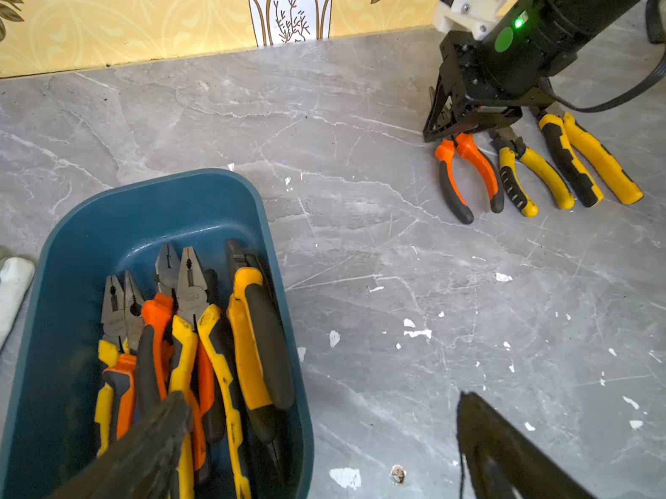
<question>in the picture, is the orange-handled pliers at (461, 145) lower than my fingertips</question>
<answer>no</answer>
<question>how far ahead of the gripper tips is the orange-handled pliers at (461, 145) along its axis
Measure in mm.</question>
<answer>264 millimeters</answer>
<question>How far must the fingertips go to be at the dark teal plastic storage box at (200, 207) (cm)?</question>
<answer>22.0 centimeters</answer>
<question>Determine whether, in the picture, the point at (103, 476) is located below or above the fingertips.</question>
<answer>below</answer>
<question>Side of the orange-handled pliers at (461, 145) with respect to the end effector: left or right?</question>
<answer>right</answer>
